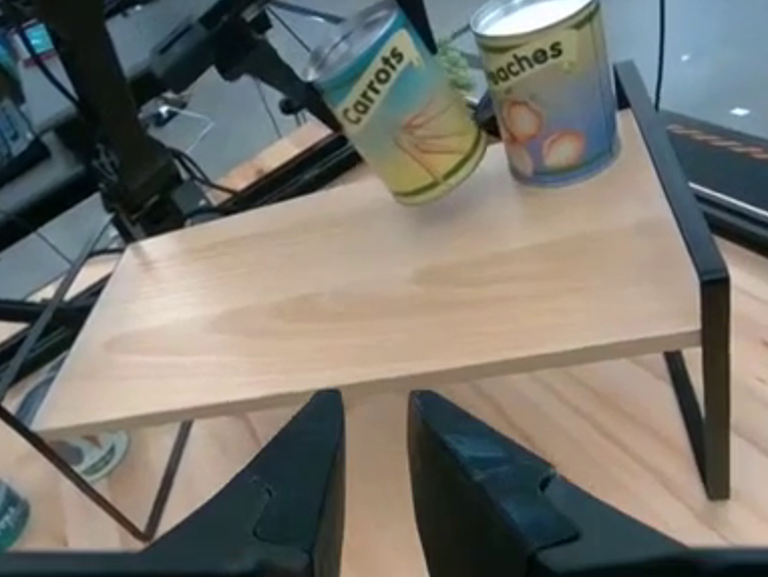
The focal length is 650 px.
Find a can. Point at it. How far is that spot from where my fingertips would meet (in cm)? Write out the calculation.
Where the fingertips would meet: at (384, 413), depth ≈ 10.9 cm
Can: at (537, 25), depth ≈ 32.7 cm
Forward = object depth - fingertip depth = 32.7 - 10.9 = 21.8 cm
Right of the fingertips ≈ 9.9 cm
Down from the fingertips ≈ -15.8 cm
Straight-line distance = √(forward² + right² + down²) = √(21.8² + 9.9² + (-15.8)²) = 28.7 cm
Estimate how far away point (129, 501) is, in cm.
55.1
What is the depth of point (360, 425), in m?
0.510
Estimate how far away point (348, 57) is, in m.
0.342
